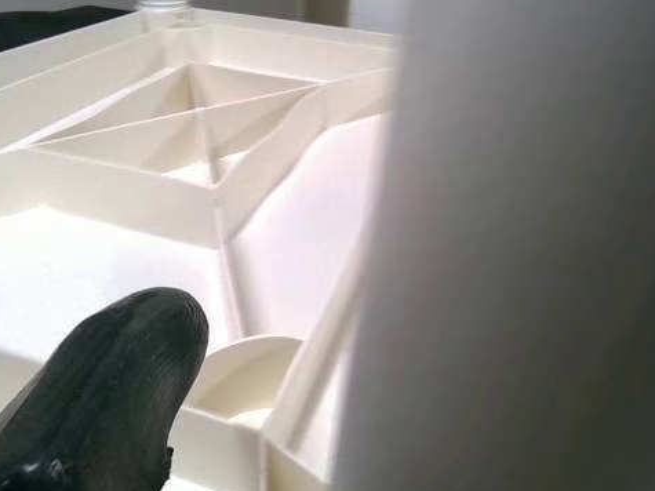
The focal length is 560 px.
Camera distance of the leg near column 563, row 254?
about 3.0 inches

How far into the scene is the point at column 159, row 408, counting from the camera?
about 2.9 inches

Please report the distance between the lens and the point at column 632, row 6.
about 2.7 inches

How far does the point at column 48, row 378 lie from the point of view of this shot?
about 2.5 inches

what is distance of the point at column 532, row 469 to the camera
about 2.9 inches

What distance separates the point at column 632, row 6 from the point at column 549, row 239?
about 1.2 inches

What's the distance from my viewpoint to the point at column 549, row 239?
about 3.1 inches

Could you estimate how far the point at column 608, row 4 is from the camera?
about 2.9 inches

